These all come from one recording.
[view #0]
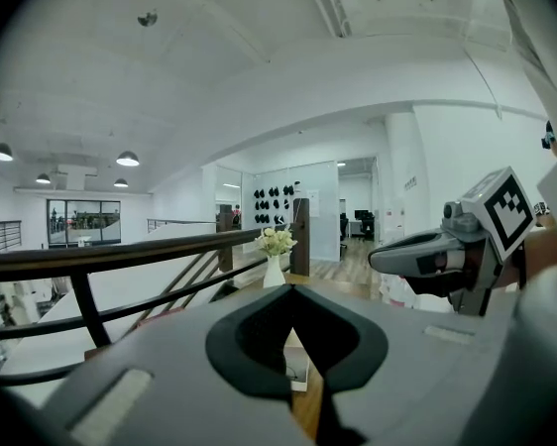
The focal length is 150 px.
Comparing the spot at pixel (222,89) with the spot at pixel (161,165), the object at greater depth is the spot at pixel (161,165).
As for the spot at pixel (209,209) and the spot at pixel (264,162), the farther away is the spot at pixel (264,162).
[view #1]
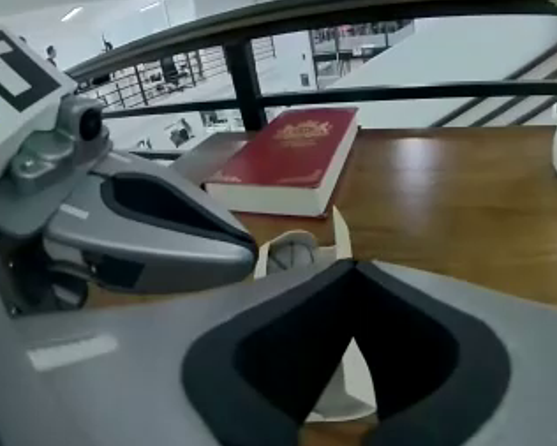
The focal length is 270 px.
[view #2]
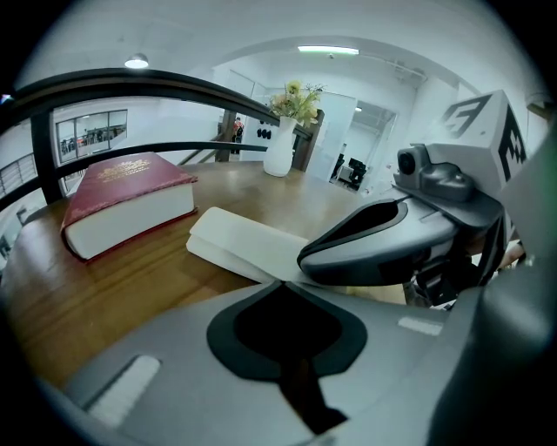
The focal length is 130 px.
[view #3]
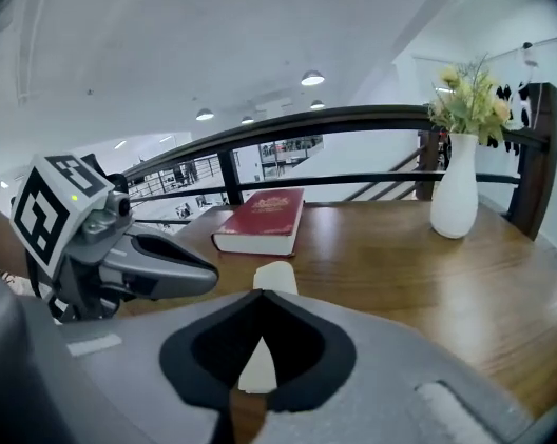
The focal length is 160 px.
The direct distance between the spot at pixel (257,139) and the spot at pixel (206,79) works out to 14 feet.
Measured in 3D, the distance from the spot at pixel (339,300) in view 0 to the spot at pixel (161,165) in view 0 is 16 feet.
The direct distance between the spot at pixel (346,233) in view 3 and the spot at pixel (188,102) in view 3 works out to 17 feet.
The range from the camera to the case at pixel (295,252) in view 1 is 1 foot.
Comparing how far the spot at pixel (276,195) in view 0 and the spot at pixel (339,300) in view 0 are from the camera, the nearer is the spot at pixel (339,300) in view 0.
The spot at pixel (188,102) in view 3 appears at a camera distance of 11 feet.
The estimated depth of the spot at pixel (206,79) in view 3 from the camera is 9 feet.
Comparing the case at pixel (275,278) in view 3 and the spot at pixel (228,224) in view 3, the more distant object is the spot at pixel (228,224) in view 3.
